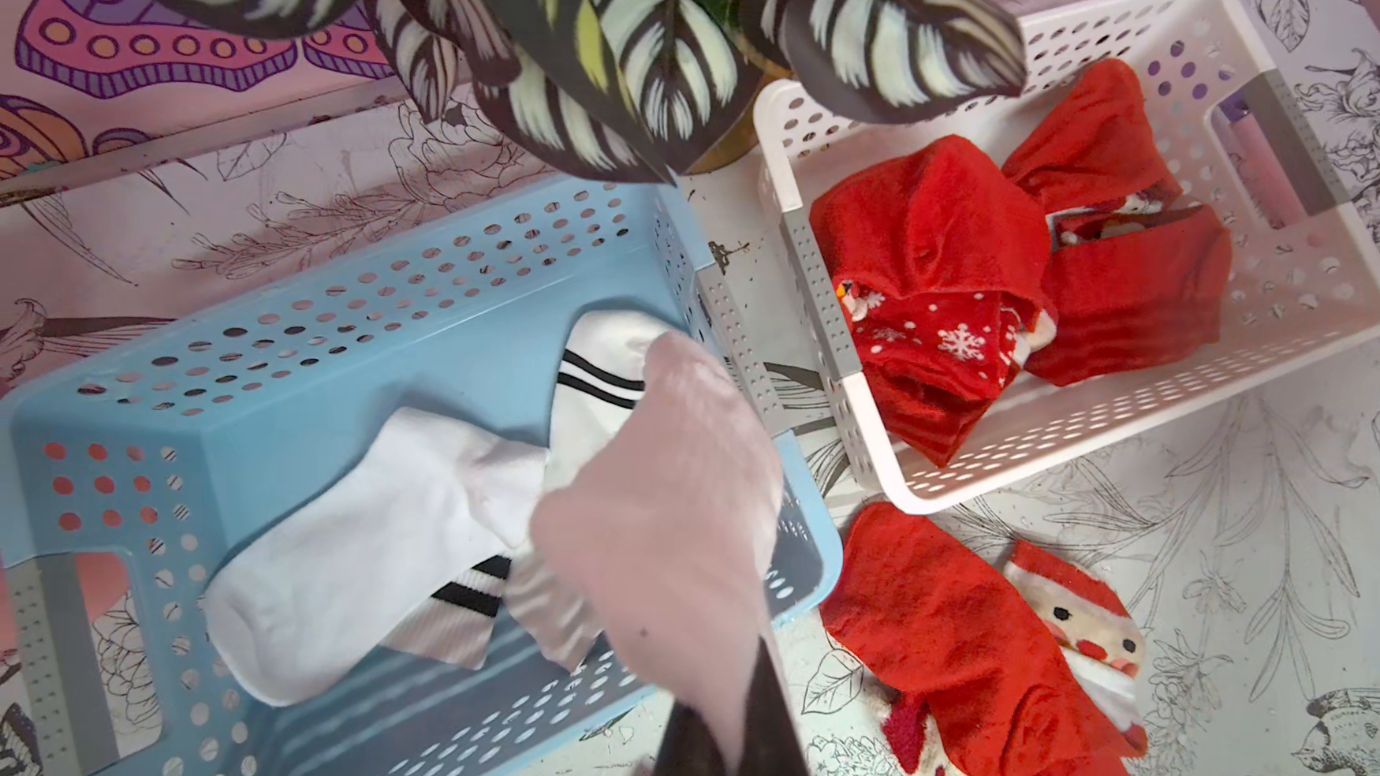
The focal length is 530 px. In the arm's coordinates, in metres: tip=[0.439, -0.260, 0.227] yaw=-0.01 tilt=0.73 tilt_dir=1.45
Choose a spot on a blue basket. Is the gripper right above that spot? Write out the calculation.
Blue basket: pixel (223, 414)
Where the gripper would land: (695, 559)
Gap right in the image ≈ -0.255 m
Gap up in the image ≈ 0.073 m
Image right, in the arm's axes = (cos(yaw), sin(yaw)) = (cos(-0.01), sin(-0.01)) = (1.000, -0.010)
Image up, in the arm's axes = (-sin(yaw), cos(yaw)) = (0.010, 1.000)
Move = gap right · image right + gap up · image up = -0.255 · (1.000, -0.010) + 0.073 · (0.010, 1.000) = (-0.254, 0.076) m
Target = tip + move = (0.439, -0.260) + (-0.254, 0.076) = (0.185, -0.184) m
Distance to move = √((-0.254)² + 0.076²) = 0.265 m
Lined up (within 0.02 m)? 0.265 ≥ 0.02, so no
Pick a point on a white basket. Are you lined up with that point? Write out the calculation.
White basket: pixel (1311, 299)
Where the gripper would land: (695, 559)
Gap right in the image ≈ 0.350 m
Gap up in the image ≈ 0.133 m
Image right, in the arm's axes = (cos(yaw), sin(yaw)) = (cos(-0.01), sin(-0.01)) = (1.000, -0.010)
Image up, in the arm's axes = (-sin(yaw), cos(yaw)) = (0.010, 1.000)
Move = gap right · image right + gap up · image up = 0.350 · (1.000, -0.010) + 0.133 · (0.010, 1.000) = (0.351, 0.130) m
Target = tip + move = (0.439, -0.260) + (0.351, 0.130) = (0.790, -0.130) m
Distance to move = √(0.351² + 0.130²) = 0.374 m
Lined up (within 0.02 m)? 0.374 ≥ 0.02, so no
